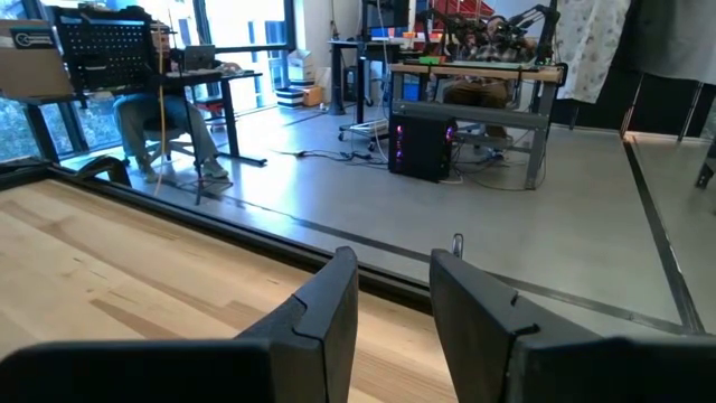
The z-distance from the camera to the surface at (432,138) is 2.89 metres.
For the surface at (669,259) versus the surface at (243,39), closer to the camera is the surface at (669,259).
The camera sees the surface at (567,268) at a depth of 1.91 metres.
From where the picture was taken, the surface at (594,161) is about 3.53 metres away.
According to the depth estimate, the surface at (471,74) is 2.69 metres from the camera.
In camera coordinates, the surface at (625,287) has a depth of 1.77 metres.
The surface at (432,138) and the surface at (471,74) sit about 0.55 metres from each other.
